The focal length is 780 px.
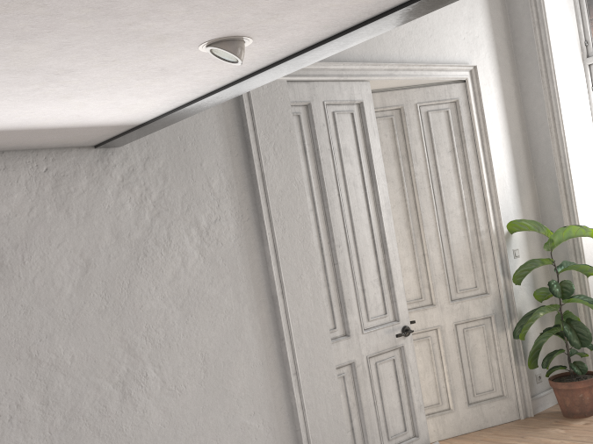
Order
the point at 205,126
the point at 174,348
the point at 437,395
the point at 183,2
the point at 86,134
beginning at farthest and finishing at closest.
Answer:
the point at 437,395 > the point at 205,126 > the point at 174,348 > the point at 86,134 > the point at 183,2

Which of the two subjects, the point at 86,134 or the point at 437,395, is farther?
the point at 437,395

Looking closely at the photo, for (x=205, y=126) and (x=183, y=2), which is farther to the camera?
(x=205, y=126)

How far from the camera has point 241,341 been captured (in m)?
4.69

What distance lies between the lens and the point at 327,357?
200 inches

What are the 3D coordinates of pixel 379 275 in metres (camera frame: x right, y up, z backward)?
(0.59, -0.38, -5.52)

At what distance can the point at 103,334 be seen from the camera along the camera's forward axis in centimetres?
417

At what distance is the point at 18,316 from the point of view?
3909mm

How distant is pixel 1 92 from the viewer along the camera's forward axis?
276 centimetres

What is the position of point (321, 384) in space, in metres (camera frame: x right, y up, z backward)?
(0.16, -1.06, -5.03)

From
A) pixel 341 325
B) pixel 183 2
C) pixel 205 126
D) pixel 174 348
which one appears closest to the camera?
pixel 183 2

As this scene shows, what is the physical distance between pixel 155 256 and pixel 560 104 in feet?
12.5

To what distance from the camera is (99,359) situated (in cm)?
414

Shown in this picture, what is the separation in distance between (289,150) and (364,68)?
95cm

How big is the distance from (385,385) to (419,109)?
2.23 m

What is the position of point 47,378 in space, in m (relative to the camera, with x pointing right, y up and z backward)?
(-1.26, -0.79, -3.96)

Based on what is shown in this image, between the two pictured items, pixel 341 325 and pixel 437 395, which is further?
pixel 437 395

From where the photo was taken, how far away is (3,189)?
3.94 metres

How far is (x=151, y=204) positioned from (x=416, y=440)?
2.62m

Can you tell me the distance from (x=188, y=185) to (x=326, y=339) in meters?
1.38

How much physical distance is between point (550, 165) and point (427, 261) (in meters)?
1.46

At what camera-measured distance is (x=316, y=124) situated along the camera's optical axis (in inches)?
209

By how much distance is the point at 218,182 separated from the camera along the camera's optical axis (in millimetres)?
4733
